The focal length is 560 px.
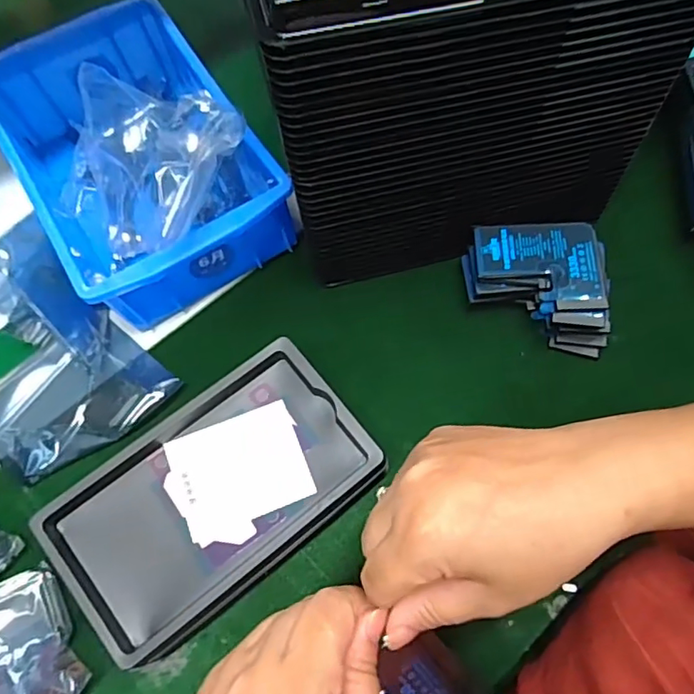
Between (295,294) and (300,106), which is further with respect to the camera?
(295,294)

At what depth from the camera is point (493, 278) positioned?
1.118ft

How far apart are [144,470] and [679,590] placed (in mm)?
284

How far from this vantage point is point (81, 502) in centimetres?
30.3

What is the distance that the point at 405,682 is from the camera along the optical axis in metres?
0.239

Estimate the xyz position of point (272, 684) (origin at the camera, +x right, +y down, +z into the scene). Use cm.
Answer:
(-2.6, 12.0, 19.4)

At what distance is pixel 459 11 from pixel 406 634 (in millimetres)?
255

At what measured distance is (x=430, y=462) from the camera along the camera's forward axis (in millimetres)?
213

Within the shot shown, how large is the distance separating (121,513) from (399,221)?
0.238 m

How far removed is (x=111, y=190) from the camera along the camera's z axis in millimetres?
422

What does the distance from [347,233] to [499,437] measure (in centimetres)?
19.7

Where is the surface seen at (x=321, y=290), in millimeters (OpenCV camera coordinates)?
(-15, -36, 382)

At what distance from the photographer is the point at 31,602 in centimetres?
31.9

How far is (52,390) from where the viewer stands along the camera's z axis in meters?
0.373

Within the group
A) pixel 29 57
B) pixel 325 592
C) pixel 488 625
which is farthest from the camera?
pixel 29 57

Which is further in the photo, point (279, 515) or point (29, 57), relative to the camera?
point (29, 57)

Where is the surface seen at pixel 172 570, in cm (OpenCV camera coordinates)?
(-8.9, 11.6, 29.2)

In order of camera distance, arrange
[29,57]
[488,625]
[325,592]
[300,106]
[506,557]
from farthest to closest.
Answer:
1. [29,57]
2. [488,625]
3. [300,106]
4. [325,592]
5. [506,557]

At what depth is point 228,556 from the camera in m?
0.291

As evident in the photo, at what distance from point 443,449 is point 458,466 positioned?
0.045ft

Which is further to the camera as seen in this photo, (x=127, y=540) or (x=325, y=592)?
(x=127, y=540)

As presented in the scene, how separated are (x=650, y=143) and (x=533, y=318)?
0.168 m

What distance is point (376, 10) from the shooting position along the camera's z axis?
0.727 feet
